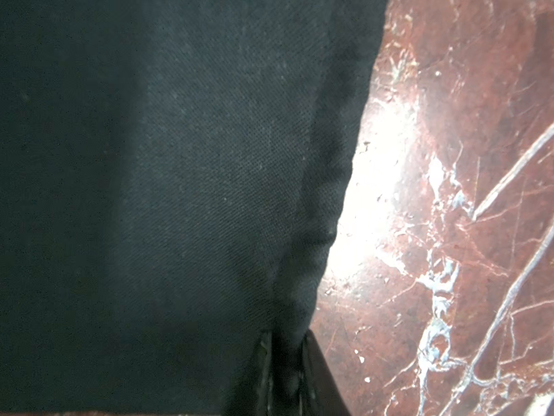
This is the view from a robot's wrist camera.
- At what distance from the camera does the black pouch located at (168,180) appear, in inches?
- It's roughly 3.7 inches from the lens.
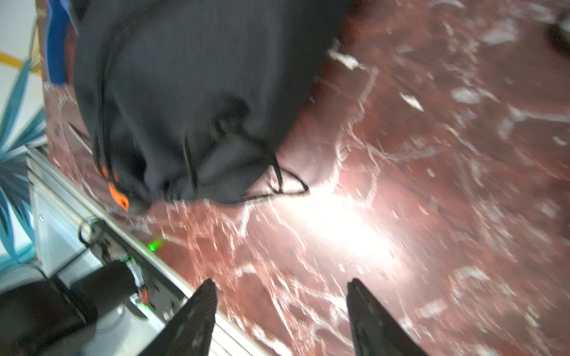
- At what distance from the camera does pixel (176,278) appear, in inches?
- It's roughly 11.3 inches from the lens.
